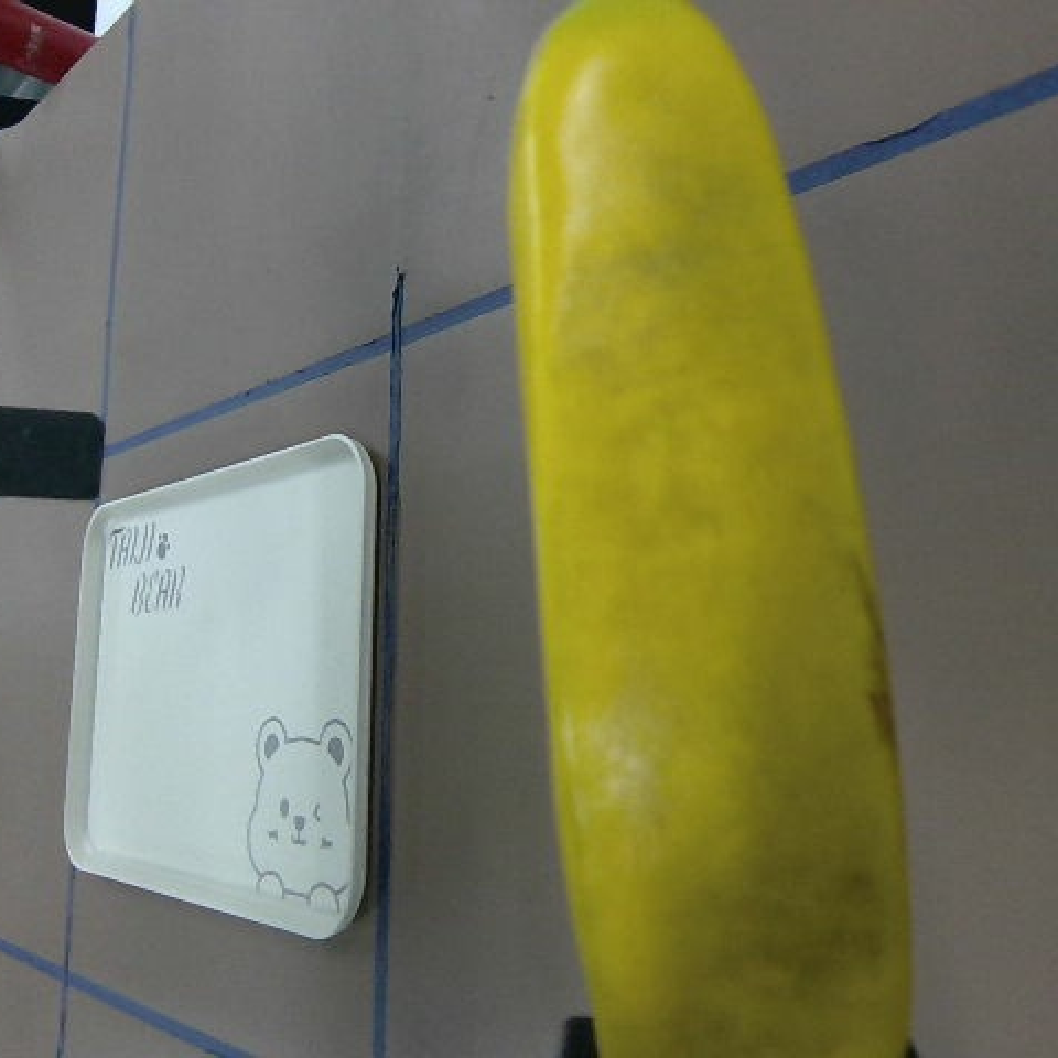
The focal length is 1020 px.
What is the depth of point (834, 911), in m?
0.111
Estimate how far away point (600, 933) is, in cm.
11.6
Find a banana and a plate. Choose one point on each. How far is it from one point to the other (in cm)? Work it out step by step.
Banana: pixel (721, 739), depth ≈ 11.2 cm
Plate: pixel (223, 660), depth ≈ 64.4 cm
Gap across the image ≈ 27.9 cm
Depth gap = 64.4 − 11.2 = 53.2 cm
Total distance = √(gap across the image² + depth gap²) = √(27.9² + 53.2²) = 60.1 cm
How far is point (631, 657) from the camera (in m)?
0.116
